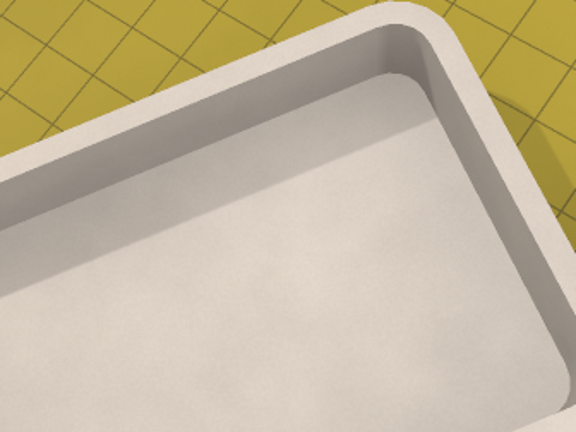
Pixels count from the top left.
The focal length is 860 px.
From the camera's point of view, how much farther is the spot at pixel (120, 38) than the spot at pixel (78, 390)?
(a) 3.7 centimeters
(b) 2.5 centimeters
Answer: a
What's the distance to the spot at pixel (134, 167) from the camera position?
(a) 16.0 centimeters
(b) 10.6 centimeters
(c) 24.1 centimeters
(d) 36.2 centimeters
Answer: c
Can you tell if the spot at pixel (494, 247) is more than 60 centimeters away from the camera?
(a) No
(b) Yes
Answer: a
